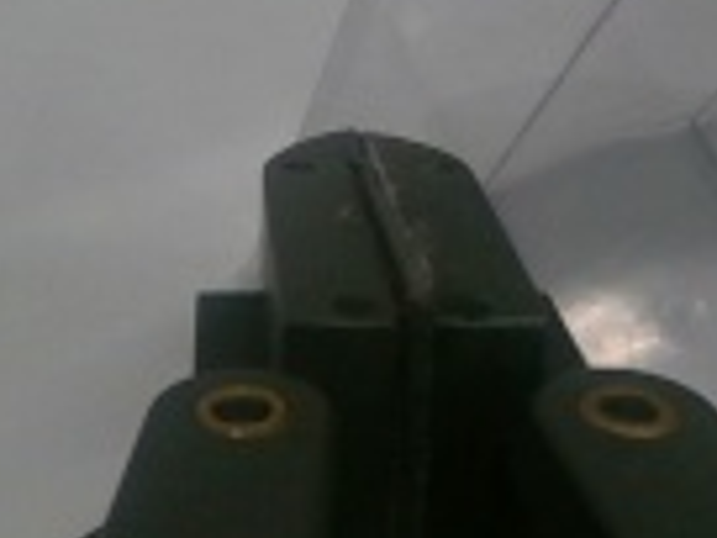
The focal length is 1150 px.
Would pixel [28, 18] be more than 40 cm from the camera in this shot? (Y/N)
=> N.
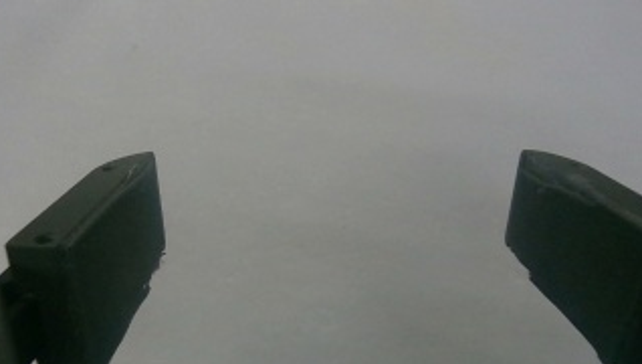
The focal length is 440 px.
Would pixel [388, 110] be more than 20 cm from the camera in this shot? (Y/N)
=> N.
